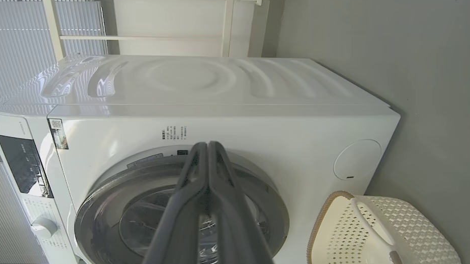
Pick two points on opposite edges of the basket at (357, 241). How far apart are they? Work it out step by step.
Physical size ≈ 26.0 cm
Endpoints: (309, 241), (447, 241)
Apparent size = 447 − 309 = 138 px
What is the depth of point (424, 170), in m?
0.43
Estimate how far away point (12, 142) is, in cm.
44.3
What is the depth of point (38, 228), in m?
0.53
